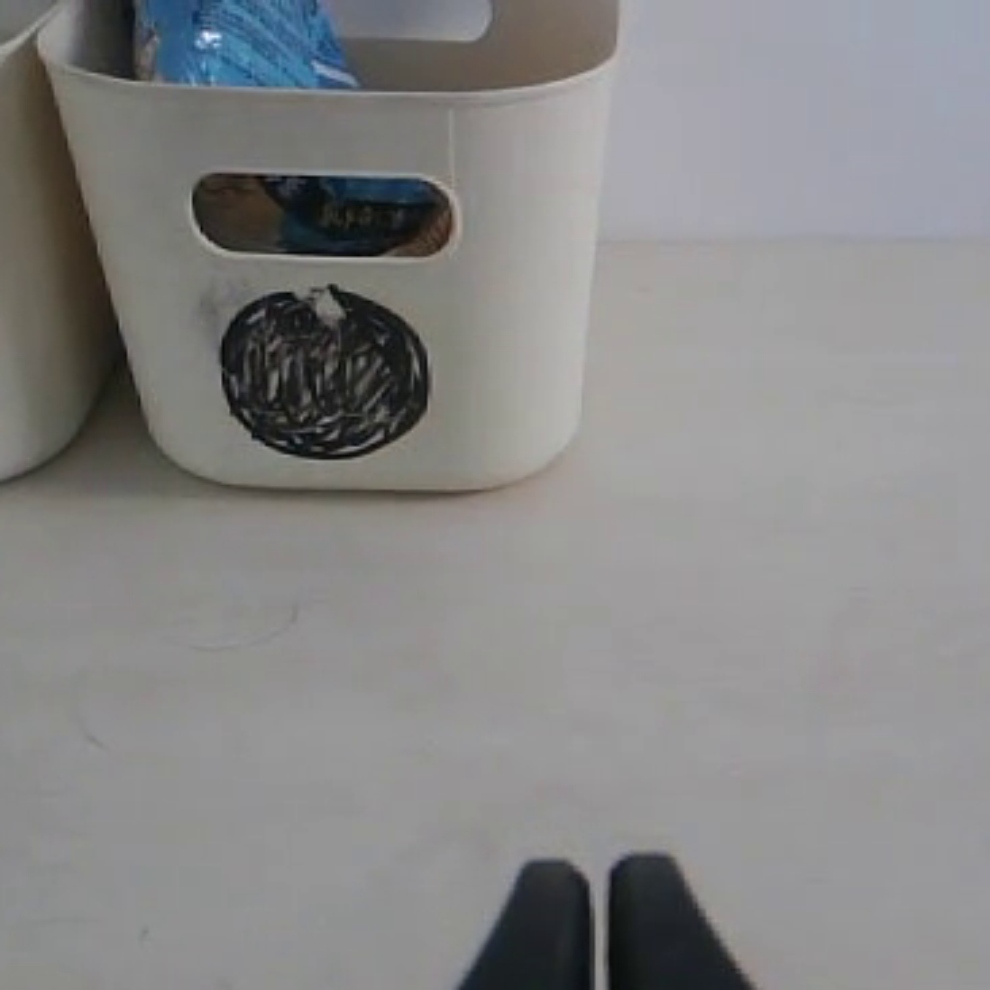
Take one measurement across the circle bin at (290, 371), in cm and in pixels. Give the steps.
Real size: about 15.4 cm
Edge pixels: (101, 246), (593, 246)
Size in pixels = 593 - 101 = 492 px
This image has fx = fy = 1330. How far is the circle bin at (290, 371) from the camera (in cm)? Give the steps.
Distance = focal length * real size / size in pixels = 1330 * 15.4 / 492 = 41.6 cm
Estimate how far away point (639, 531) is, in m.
0.457
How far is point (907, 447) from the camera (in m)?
0.509
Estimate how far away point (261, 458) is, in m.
0.459
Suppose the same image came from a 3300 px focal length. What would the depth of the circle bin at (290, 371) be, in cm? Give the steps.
Distance = focal length * real size / size in pixels = 3300 * 15.4 / 492 = 103.3 cm
